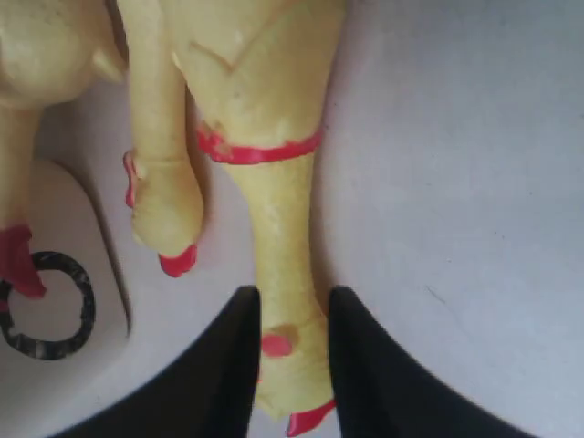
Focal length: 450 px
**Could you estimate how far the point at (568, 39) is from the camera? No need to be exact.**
Around 158 mm.

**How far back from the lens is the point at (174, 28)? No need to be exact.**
Around 159 mm.

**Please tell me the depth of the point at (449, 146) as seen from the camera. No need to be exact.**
Around 186 mm.

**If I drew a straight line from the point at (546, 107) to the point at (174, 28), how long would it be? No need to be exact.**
Around 137 mm.

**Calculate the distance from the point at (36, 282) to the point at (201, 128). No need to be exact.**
Around 143 mm.

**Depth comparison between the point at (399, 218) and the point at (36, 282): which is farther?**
The point at (36, 282).

